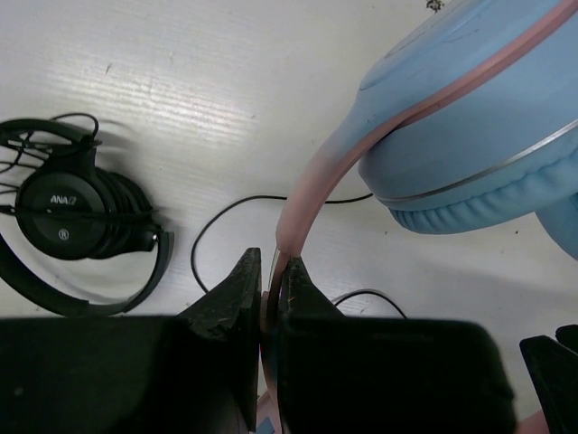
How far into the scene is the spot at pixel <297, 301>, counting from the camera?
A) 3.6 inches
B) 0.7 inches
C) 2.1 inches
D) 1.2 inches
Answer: A) 3.6 inches
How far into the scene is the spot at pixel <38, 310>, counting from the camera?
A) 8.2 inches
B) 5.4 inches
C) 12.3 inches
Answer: C) 12.3 inches
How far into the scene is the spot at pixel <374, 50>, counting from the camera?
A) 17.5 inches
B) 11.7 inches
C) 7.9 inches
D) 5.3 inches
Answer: B) 11.7 inches
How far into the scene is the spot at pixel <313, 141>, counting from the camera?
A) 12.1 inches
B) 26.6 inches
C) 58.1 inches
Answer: A) 12.1 inches
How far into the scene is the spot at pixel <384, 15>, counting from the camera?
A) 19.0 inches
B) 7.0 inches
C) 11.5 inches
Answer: C) 11.5 inches
